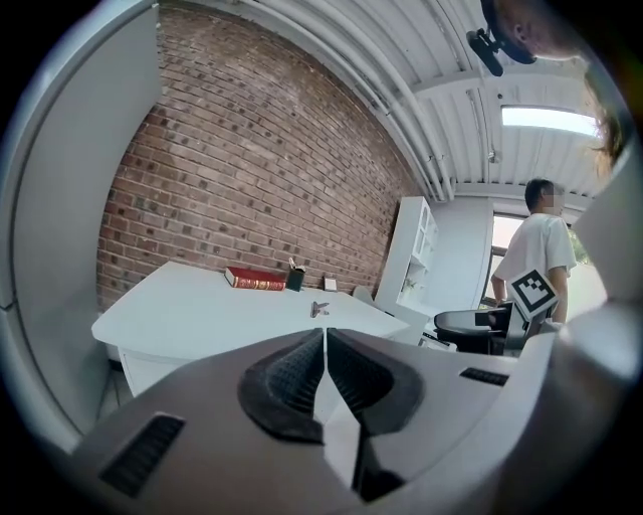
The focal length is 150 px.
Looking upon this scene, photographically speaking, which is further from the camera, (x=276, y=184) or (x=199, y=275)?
(x=276, y=184)

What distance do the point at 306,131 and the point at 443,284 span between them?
2.440 meters

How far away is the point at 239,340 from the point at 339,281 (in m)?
0.999

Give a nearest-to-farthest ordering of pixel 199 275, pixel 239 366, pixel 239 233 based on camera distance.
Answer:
1. pixel 239 366
2. pixel 199 275
3. pixel 239 233

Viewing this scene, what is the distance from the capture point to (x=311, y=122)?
2.705ft

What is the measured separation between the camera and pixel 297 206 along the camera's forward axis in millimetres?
903

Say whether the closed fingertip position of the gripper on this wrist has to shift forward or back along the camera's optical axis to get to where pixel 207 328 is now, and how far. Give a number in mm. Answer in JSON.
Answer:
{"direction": "forward", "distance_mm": 174}

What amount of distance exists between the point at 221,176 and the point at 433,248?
2481 millimetres

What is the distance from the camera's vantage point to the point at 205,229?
2.057 feet

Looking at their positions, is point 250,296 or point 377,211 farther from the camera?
point 377,211

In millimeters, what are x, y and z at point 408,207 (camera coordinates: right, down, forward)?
(929, -525, 1454)

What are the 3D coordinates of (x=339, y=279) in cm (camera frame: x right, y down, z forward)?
(14.4, 18.5, 123.3)

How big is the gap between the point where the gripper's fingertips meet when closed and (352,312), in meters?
0.712

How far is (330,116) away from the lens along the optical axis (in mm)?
889

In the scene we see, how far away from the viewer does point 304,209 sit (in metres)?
0.935

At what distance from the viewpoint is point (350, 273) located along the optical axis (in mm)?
1301

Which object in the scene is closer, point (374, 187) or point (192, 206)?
point (192, 206)

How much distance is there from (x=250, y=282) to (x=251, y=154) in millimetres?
661

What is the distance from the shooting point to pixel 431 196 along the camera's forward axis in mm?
2164

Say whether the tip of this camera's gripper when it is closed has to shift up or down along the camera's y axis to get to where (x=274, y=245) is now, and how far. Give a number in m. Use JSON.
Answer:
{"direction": "up", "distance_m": 0.116}

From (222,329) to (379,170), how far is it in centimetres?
164.0

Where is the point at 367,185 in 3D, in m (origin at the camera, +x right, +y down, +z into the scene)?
(0.404, -0.631, 1.243)

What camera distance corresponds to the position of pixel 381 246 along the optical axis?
153.7cm

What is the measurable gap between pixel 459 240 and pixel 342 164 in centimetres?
212.3

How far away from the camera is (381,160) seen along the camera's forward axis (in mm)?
1311

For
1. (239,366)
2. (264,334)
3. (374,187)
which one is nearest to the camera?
(239,366)

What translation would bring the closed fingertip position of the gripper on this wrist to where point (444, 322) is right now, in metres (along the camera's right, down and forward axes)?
(0.172, 0.043, 0.067)
